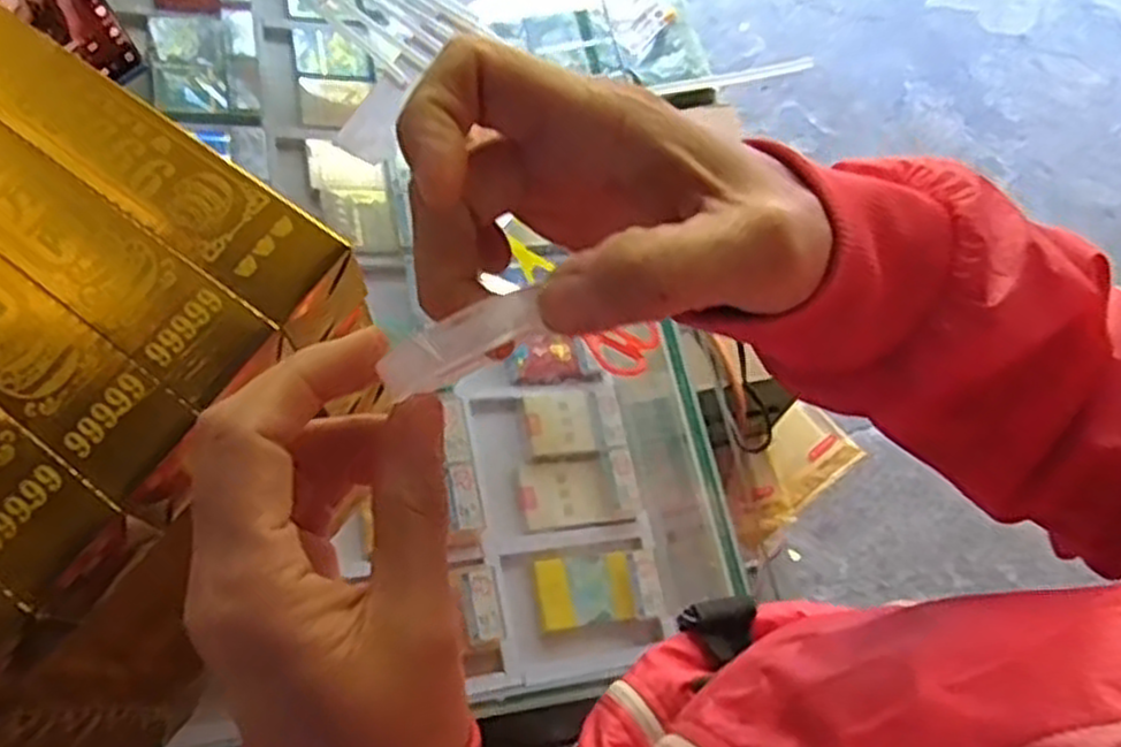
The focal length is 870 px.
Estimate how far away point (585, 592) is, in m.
0.716
